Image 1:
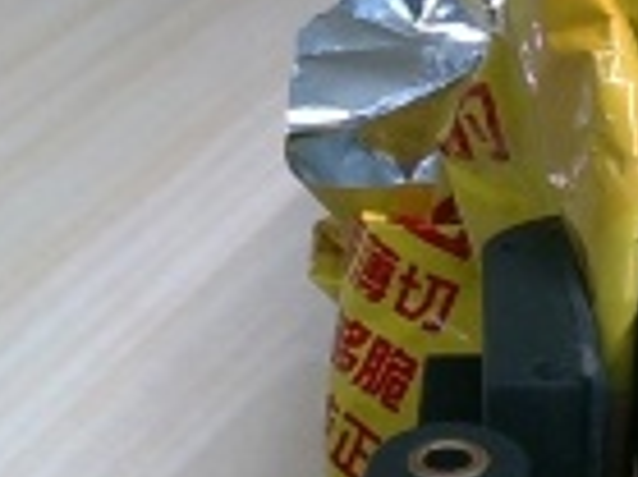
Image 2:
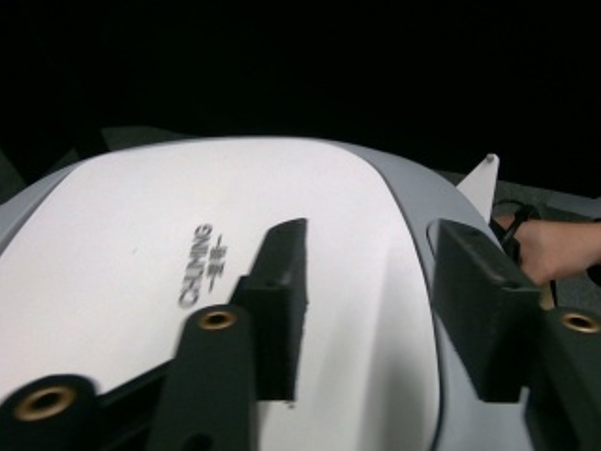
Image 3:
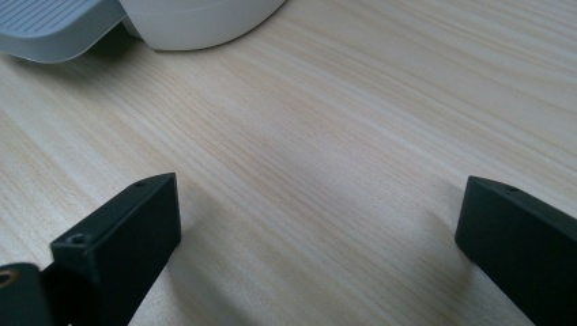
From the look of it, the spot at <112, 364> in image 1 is 8.5 inches from the camera.
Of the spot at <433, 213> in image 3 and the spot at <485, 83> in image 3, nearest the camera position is the spot at <433, 213> in image 3.
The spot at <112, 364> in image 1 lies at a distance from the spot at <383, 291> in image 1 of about 4.0 inches.
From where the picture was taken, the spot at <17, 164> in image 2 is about 55.8 inches away.
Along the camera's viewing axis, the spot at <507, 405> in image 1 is 3.0 inches out.
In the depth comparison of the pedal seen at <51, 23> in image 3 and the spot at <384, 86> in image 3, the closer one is the pedal seen at <51, 23> in image 3.
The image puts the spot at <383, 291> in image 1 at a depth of 5.1 inches.
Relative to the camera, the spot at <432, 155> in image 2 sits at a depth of 56.8 inches.
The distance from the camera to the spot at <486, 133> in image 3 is 4.6 inches.
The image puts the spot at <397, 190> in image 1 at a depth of 5.5 inches.
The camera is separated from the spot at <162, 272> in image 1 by 8.9 inches.
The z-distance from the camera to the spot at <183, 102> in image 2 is 66.4 inches.
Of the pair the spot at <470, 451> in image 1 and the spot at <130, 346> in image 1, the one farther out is the spot at <130, 346> in image 1.
